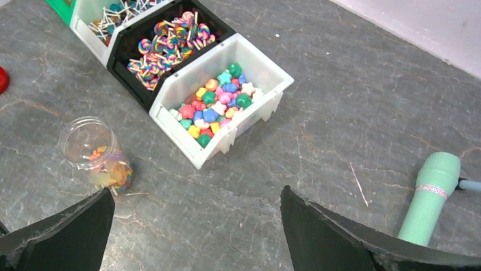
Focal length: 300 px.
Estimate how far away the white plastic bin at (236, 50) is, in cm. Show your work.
Physical span: about 18.8 cm
Edges: (169, 137), (268, 58)
Apparent span = sqrt((268 - 169)^2 + (137 - 58)^2) = 127 px
Distance from the camera = focal length * physical span / apparent span = 300 * 18.8 / 127 = 44.4 cm
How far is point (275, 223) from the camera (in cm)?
41.7
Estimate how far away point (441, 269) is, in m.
0.05
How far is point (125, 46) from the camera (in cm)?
47.8
